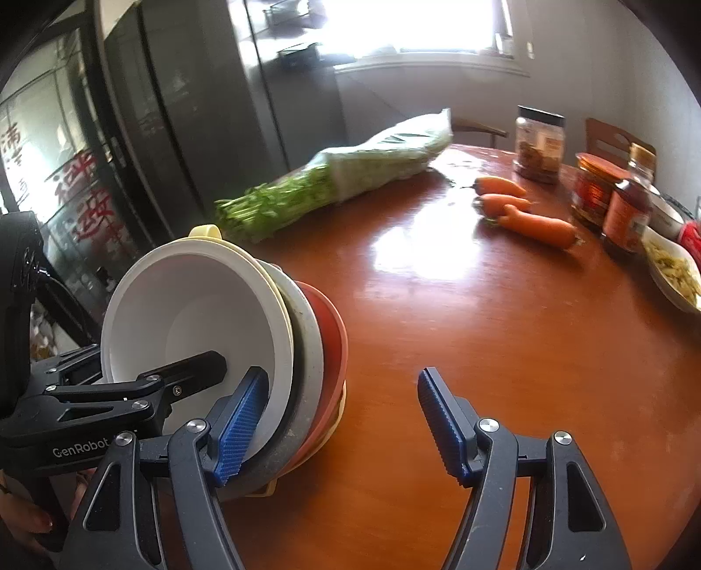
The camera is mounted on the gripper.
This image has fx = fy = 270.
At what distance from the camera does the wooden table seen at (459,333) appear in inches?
7.7 inches

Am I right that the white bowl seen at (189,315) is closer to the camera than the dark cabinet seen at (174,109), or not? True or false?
true

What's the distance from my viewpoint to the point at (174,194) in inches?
42.2 inches

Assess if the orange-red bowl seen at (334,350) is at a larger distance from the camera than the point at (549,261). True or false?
false

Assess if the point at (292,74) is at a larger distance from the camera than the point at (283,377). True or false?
true

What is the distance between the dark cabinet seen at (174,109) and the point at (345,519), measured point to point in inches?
48.6 inches

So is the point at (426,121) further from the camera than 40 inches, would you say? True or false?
false

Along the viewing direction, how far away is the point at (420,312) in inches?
8.5 inches

